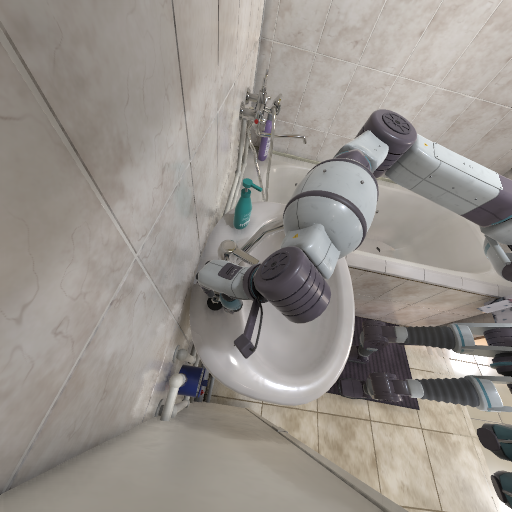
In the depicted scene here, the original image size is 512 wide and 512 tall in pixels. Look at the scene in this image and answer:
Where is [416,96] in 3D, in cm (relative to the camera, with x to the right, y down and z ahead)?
(78.7, -78.2, 99.0)

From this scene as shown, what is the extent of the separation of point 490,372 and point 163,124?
234.2cm

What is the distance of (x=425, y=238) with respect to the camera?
1479 millimetres

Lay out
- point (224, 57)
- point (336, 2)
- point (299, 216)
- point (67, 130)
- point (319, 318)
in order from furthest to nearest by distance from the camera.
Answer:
point (336, 2) > point (319, 318) > point (224, 57) > point (299, 216) > point (67, 130)

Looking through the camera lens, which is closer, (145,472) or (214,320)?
(145,472)

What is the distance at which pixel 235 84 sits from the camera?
1.940ft

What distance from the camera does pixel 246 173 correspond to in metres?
1.156

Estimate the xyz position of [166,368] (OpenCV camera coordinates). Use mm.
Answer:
(-213, 267, 480)

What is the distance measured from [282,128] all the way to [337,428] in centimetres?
172.1

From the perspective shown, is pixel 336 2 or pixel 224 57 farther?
pixel 336 2

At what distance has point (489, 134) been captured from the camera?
3.537 ft

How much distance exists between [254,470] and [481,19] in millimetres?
1552

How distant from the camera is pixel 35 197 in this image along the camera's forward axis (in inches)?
4.53

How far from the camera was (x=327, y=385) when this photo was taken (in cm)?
47.1

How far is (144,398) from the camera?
36.9cm

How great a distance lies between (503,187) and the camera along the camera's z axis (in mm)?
448

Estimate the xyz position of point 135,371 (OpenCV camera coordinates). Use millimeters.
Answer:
(-181, 174, 304)

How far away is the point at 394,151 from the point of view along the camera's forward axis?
17.33 inches

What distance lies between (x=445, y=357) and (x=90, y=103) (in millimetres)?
2113

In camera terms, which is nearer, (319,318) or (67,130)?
(67,130)

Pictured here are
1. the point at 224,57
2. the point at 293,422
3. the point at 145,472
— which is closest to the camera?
the point at 145,472

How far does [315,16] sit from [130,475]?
1390 mm

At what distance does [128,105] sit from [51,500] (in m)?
0.293
